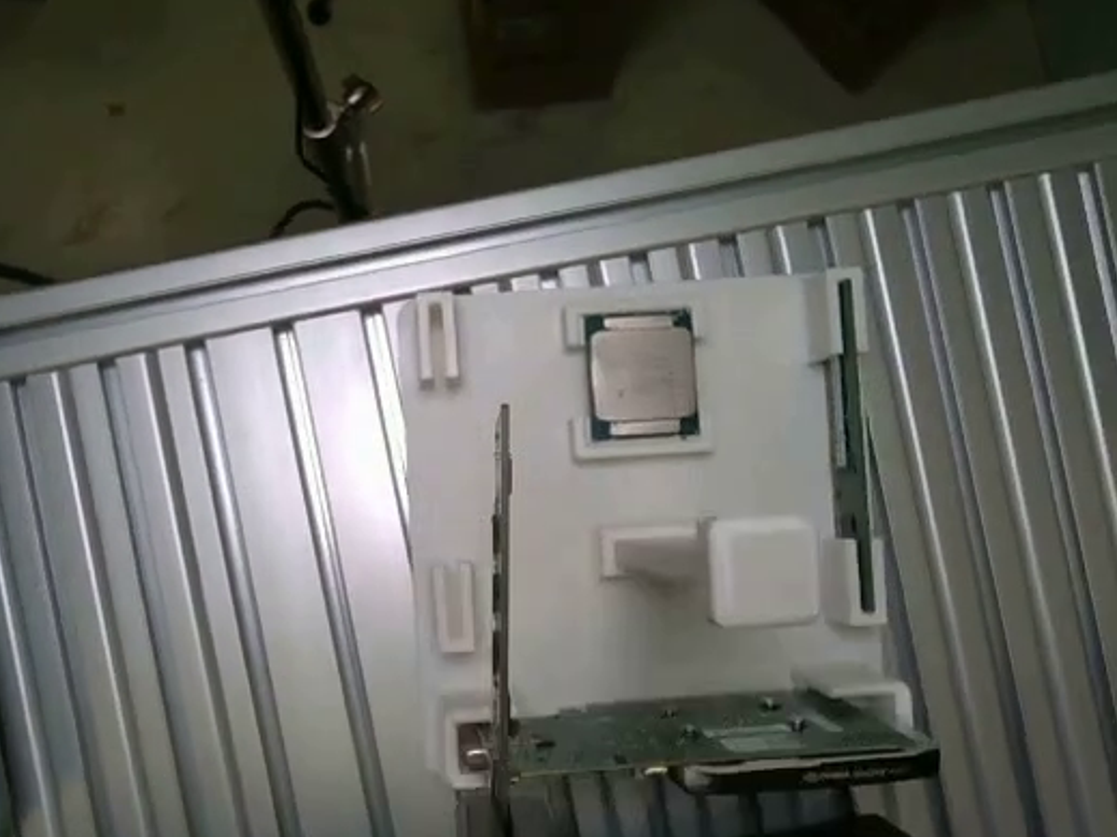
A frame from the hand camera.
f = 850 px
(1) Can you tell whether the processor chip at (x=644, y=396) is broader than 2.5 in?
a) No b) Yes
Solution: a
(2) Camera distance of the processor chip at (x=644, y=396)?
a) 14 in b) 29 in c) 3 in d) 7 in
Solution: a
